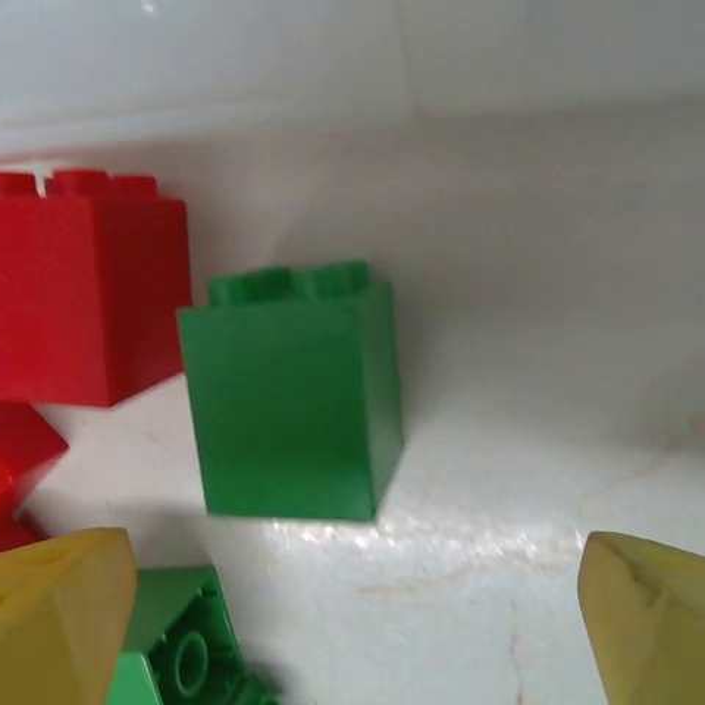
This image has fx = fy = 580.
For an observer opposite the camera and looking at it, does the block at (288, 351) appear to the left of the green lego at (181, 660)?
(A) no (B) yes

(B)

Putting the green lego at (181, 660) and the block at (288, 351) in a lunchbox without changing their sideways order in the image, on which side does the green lego at (181, 660) end up: right or left?
(A) right (B) left

(B)

Sweeping upward from the bottom border of the picture, would the green lego at (181, 660) be reached after the block at (288, 351)?
(A) no (B) yes

(A)

